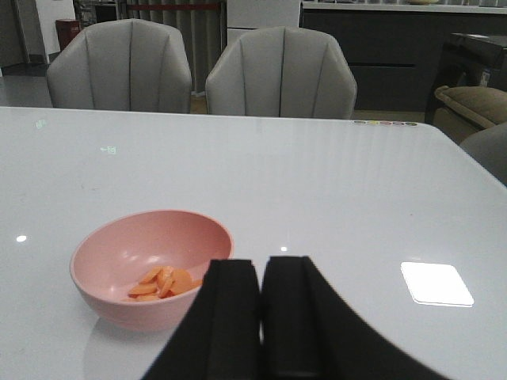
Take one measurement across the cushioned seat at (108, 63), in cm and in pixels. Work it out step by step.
Actual span ~ 43.9 cm
Opposite edges: (53, 61), (188, 67)
Apparent span = sqrt((188 - 53)**2 + (67 - 61)**2) = 135 px
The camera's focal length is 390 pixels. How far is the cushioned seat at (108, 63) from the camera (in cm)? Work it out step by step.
Distance = focal length * actual span / apparent span = 390 * 43.9 / 135 = 126.8 cm
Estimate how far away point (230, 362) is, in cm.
7.7
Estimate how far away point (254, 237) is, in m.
0.46
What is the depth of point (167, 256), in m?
0.39
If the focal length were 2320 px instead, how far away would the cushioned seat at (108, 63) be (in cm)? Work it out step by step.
Distance = focal length * actual span / apparent span = 2320 * 43.9 / 135 = 754.4 cm
